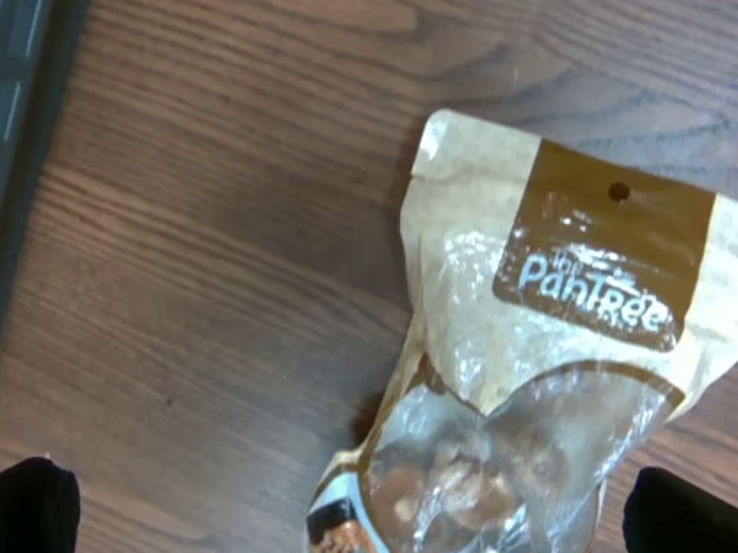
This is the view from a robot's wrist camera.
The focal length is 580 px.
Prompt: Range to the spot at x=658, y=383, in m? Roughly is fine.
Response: 0.22 m.

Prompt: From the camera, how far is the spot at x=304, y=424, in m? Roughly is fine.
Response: 0.29 m.

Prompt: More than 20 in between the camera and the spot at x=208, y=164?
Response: No.

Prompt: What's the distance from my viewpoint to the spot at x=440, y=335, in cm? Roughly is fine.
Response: 24 cm.

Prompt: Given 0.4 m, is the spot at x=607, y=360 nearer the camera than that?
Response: Yes.

